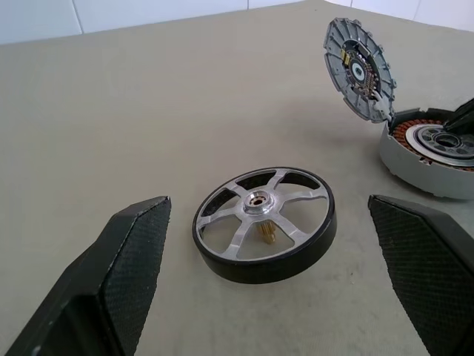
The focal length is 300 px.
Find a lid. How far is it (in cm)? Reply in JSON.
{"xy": [358, 67], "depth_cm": 23.3}
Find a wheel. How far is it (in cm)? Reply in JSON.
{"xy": [257, 208], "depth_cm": 16.7}
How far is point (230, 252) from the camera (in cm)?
15.0
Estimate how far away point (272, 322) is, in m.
0.142
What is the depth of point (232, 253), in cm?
14.9
